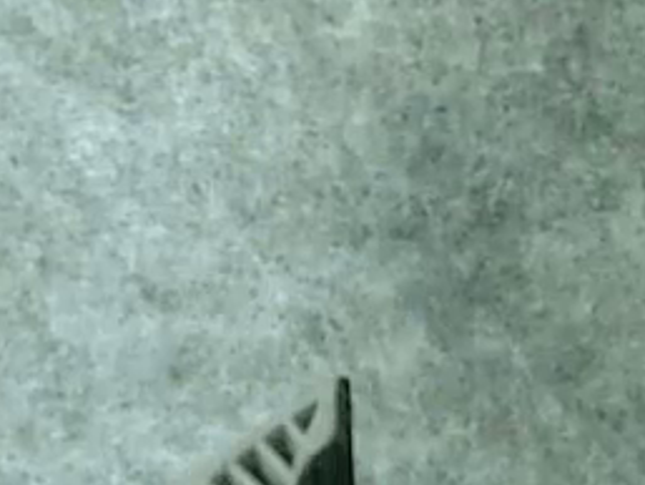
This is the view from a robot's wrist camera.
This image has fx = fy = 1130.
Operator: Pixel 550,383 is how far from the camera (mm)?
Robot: 156 mm
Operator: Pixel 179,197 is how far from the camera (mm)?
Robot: 155 mm
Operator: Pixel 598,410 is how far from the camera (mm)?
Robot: 156 mm
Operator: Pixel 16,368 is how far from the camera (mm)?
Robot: 159 mm
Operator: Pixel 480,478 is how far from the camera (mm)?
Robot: 158 mm
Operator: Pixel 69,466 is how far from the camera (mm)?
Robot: 160 mm
